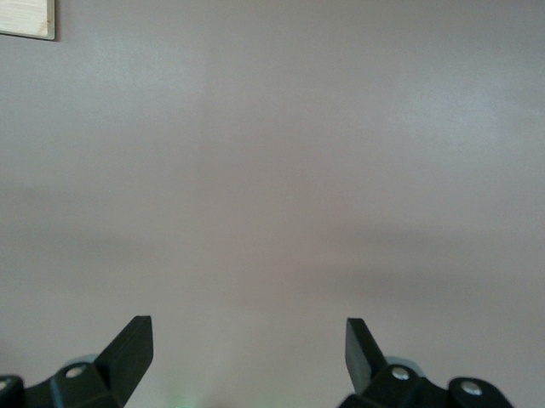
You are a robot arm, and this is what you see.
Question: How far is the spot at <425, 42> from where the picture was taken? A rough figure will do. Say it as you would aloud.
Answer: Fifty centimetres

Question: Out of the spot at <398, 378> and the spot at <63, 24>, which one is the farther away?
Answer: The spot at <63, 24>

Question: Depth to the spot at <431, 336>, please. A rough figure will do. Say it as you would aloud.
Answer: Fifty-nine centimetres

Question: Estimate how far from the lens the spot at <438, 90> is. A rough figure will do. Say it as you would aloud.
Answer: Fifty-one centimetres

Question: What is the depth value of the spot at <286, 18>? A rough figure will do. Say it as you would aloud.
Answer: Forty-nine centimetres

